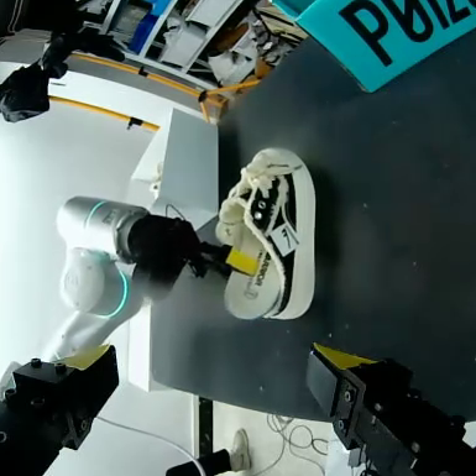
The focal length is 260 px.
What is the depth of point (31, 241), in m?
1.336
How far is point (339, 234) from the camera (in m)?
0.296
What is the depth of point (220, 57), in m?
1.905
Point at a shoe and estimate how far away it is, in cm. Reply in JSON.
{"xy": [272, 246], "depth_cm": 29.2}
